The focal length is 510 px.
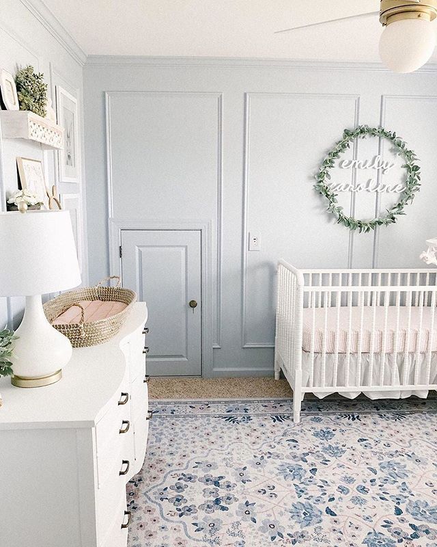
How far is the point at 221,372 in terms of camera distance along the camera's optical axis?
3912mm

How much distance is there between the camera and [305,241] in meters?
3.79

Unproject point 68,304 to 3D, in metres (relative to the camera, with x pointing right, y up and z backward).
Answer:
(-0.75, -0.15, -2.53)

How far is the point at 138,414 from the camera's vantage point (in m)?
2.42

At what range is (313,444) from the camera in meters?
2.89

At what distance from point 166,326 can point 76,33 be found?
2.05 meters

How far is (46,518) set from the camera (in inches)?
59.0

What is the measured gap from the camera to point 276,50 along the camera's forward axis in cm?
333

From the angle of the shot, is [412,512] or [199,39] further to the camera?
[199,39]

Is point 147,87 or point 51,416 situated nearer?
point 51,416

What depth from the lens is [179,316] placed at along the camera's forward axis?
384 centimetres

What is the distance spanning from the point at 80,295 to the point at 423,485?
1.96 metres

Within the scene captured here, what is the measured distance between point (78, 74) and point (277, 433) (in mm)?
2640

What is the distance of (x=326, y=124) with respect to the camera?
367 cm

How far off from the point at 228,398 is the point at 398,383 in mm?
1126

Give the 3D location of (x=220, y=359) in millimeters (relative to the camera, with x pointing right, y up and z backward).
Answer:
(18, -666, -3916)

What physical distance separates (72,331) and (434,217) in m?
2.94

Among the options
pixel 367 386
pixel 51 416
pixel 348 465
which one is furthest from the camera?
pixel 367 386

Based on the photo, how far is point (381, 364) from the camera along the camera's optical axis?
319 cm

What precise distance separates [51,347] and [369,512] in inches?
63.4

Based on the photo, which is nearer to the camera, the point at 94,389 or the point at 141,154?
the point at 94,389

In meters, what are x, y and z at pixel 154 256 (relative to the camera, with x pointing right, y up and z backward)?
(-0.47, 0.13, -3.76)

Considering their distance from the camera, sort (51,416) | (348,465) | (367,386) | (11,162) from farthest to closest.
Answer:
(367,386)
(348,465)
(11,162)
(51,416)
